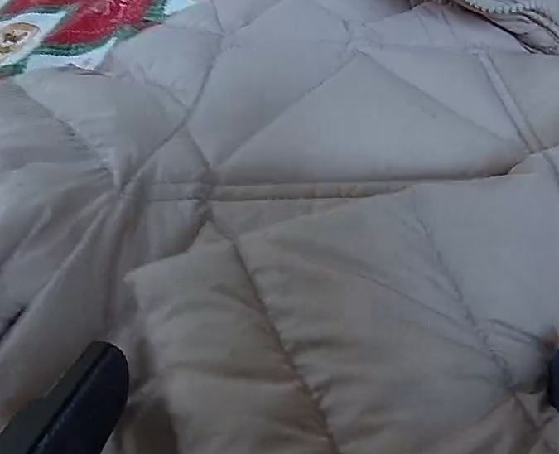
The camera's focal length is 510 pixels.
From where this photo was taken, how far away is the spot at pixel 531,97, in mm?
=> 168 millimeters.
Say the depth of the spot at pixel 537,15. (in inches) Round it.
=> 7 inches.
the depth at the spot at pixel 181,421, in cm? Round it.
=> 10 centimeters.
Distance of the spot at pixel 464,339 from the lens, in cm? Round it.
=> 11 centimeters.
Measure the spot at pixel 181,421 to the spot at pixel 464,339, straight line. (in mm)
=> 65 millimeters.
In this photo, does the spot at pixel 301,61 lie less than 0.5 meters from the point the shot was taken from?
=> Yes.
